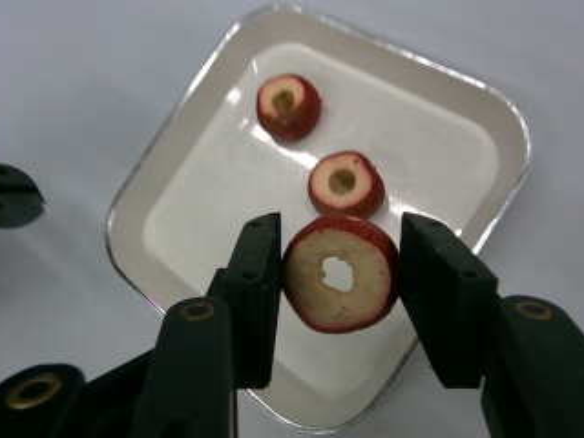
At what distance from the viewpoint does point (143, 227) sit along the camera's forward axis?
206 millimetres

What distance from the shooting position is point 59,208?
0.234 m

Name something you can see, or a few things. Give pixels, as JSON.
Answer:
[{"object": "cored red fruit slice", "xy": [342, 274]}]

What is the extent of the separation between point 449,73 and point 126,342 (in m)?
0.192

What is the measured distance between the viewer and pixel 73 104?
0.250 m

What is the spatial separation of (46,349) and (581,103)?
279mm

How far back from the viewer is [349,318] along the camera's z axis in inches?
3.18

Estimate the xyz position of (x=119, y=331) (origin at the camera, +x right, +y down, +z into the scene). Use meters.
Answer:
(-0.086, 0.056, 0.202)

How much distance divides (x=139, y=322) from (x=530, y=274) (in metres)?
0.177

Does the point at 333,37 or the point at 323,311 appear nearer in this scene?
the point at 323,311

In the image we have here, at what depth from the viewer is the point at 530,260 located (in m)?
0.147

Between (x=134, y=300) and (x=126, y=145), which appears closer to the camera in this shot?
(x=134, y=300)

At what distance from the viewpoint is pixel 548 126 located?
0.155m

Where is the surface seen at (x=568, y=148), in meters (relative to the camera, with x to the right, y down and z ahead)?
(0.109, -0.028, 0.151)

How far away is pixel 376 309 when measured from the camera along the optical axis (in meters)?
0.079

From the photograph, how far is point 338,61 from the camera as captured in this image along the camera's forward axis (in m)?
0.190

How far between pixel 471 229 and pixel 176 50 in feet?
0.620

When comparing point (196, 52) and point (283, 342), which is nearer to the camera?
point (283, 342)
